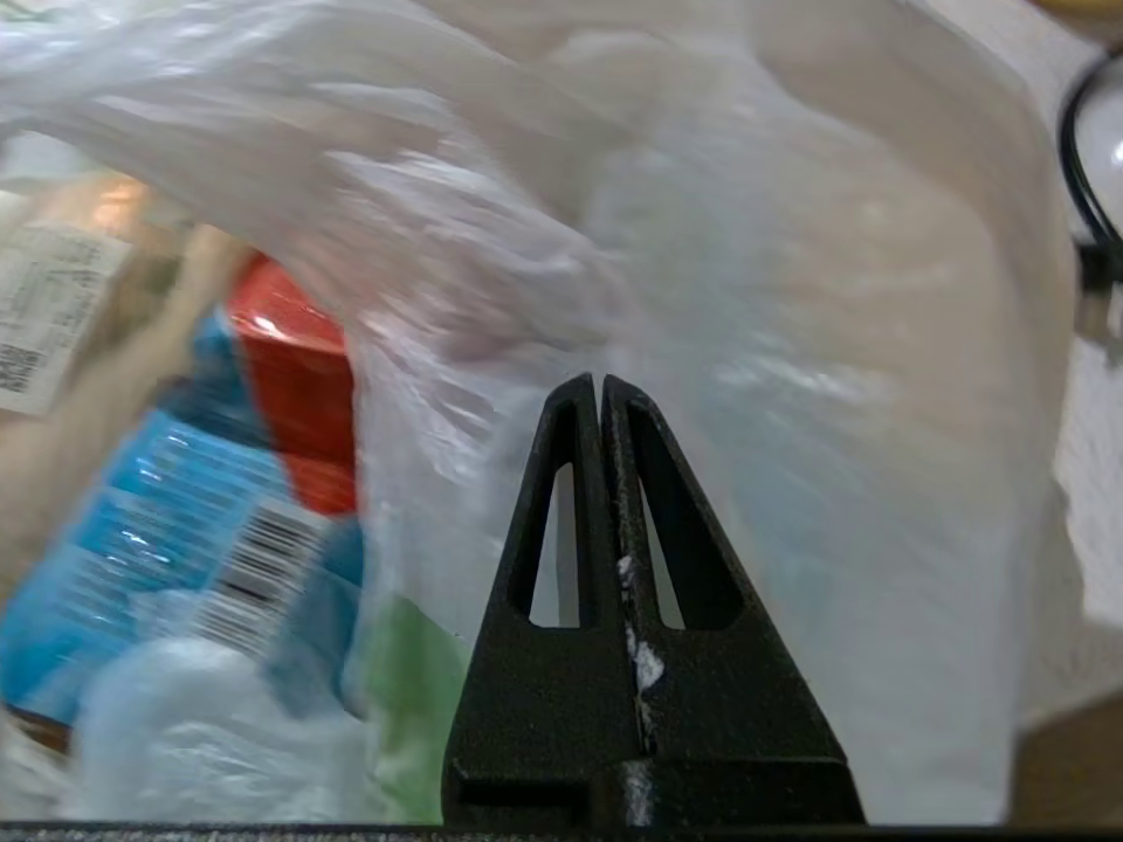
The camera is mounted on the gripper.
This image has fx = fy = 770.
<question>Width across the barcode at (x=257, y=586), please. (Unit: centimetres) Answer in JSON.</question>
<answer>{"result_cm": 1.6}</answer>
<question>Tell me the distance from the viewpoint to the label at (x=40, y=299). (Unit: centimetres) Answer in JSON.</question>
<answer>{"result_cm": 23.2}</answer>
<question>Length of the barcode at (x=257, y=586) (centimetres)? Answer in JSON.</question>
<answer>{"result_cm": 3.0}</answer>
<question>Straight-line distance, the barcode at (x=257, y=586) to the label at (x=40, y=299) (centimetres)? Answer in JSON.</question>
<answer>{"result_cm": 14.3}</answer>
